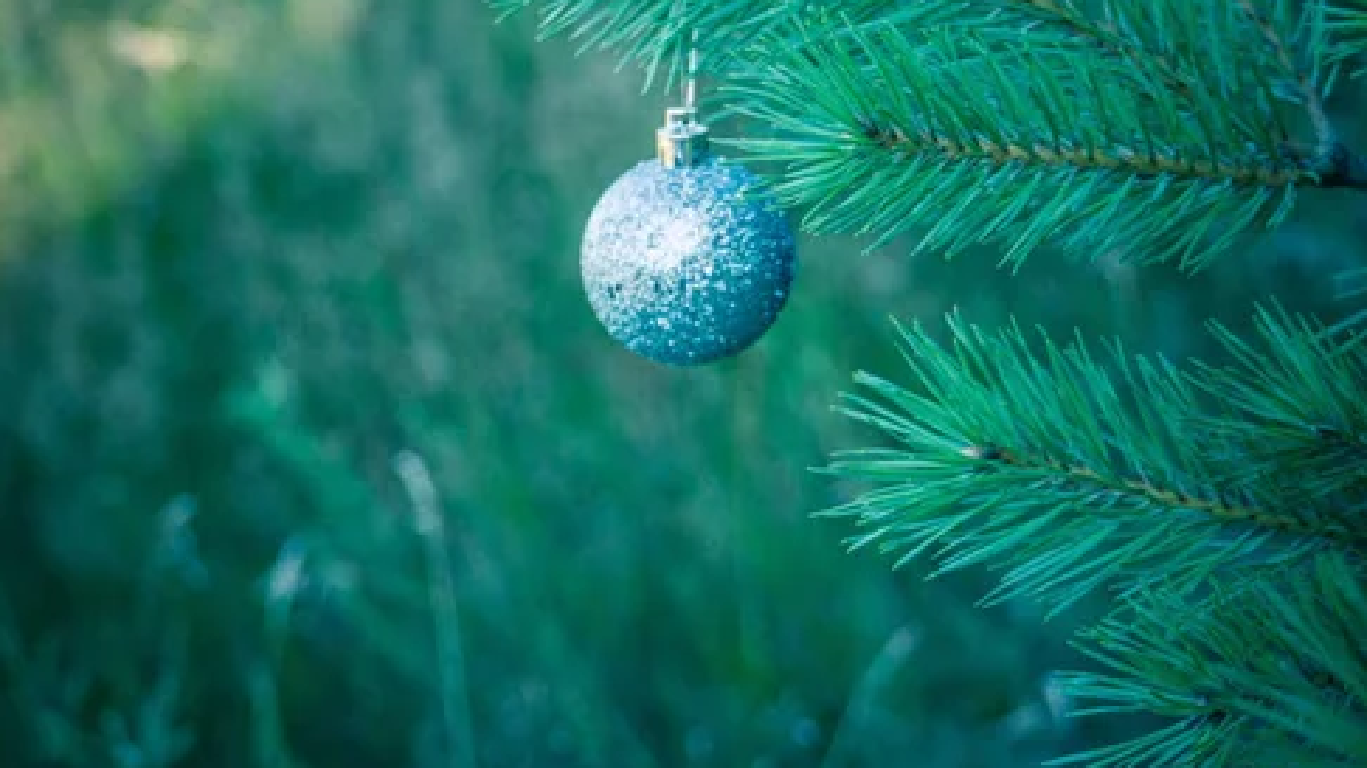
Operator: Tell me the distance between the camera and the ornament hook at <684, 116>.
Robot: 51.7 centimeters
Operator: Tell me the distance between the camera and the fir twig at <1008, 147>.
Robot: 43.3 centimeters
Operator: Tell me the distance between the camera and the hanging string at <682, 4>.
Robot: 46.9 centimeters
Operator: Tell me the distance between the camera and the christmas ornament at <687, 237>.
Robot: 49.1 centimeters
